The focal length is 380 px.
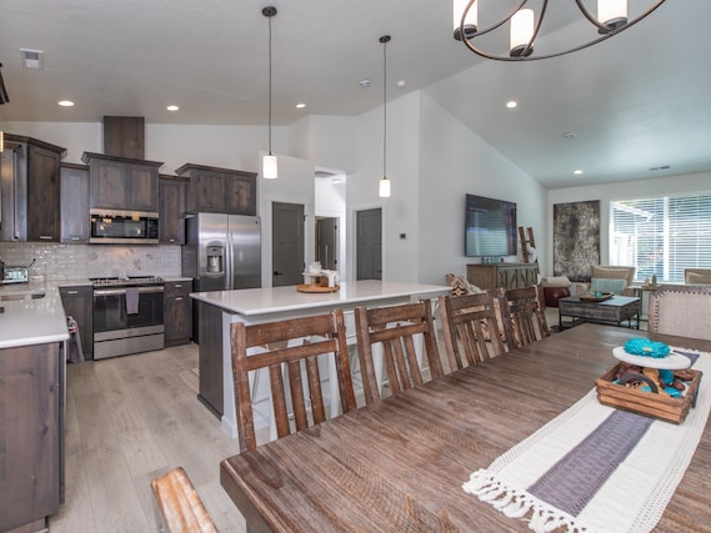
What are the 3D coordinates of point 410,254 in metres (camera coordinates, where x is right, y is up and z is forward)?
(0.81, 0.19, 5.71)

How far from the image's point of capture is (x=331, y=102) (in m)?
5.43

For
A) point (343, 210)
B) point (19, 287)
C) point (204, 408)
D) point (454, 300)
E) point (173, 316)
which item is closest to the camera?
point (454, 300)

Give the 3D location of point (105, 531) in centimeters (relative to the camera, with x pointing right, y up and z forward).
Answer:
(-114, -121, 166)

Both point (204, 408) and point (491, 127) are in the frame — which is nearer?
point (204, 408)

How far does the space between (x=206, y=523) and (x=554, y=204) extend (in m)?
10.4

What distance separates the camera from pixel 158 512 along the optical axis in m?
0.43

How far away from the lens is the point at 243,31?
10.5ft

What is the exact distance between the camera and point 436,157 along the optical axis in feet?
19.5

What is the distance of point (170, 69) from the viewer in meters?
3.66

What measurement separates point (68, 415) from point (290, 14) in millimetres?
3639

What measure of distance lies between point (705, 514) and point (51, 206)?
5.35 m

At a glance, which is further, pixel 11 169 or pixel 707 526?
pixel 11 169

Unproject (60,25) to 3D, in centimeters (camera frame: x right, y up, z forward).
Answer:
(-224, 183, 275)

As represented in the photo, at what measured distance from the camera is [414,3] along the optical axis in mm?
3255

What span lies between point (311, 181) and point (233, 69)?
6.99ft

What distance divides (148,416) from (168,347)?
202 cm

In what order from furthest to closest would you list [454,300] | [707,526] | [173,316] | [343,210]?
[343,210] > [173,316] > [454,300] > [707,526]

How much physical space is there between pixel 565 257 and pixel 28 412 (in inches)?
389

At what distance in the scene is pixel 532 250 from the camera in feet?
27.4

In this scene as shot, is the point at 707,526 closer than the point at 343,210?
Yes

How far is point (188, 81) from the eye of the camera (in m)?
4.00

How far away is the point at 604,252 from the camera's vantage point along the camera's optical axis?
856 cm
